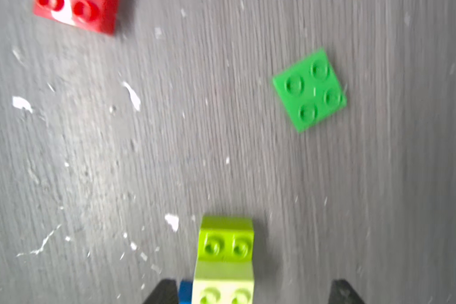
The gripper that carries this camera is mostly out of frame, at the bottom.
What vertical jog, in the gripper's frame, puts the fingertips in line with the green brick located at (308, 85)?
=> 3.2 cm up
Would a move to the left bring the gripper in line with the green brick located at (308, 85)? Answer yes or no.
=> No
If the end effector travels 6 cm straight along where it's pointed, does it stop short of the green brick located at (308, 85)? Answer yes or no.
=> Yes
